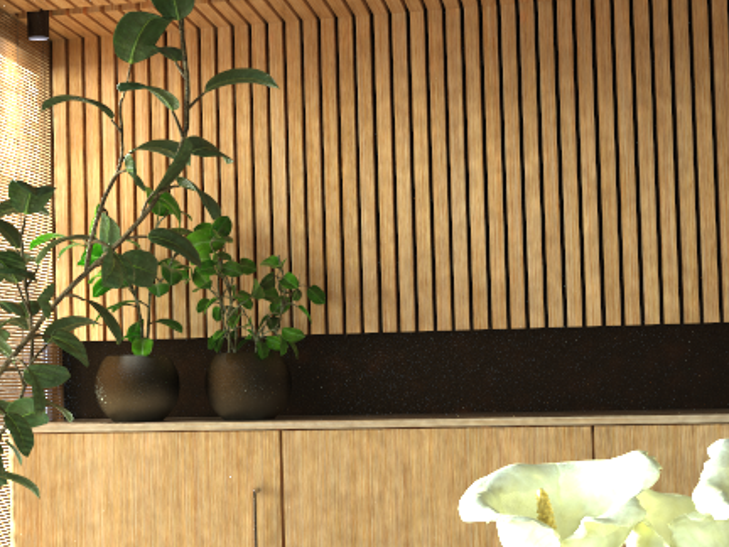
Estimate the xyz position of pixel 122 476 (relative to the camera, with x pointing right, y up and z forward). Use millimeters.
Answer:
(-1011, -851, 6176)

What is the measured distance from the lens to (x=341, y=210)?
6.94 metres

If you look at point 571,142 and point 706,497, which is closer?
point 706,497

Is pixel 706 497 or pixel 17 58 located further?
pixel 17 58

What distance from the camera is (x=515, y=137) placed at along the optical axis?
262 inches

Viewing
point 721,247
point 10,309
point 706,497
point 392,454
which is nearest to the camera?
point 706,497

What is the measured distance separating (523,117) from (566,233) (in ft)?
1.78

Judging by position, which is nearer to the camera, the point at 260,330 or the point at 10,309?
the point at 10,309

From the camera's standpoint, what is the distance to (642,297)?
6743 mm

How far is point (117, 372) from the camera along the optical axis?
6347mm

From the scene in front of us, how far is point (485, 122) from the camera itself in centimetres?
688

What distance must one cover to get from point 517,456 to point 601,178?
136 cm

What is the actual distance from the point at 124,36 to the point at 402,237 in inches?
106

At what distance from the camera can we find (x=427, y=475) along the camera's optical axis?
6.01 meters

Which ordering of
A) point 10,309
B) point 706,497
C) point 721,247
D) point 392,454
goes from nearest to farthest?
point 706,497, point 10,309, point 392,454, point 721,247

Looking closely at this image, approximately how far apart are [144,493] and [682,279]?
2462mm

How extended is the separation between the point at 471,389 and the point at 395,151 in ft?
3.74

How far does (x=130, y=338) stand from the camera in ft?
22.0

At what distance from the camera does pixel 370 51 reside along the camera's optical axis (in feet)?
22.2

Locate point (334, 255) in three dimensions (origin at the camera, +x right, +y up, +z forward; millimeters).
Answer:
(-135, 79, 6728)

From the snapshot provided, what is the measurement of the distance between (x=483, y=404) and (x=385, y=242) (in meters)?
0.85

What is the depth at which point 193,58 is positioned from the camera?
6876mm

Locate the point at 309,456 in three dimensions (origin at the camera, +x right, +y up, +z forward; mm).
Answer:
(-224, -745, 6079)
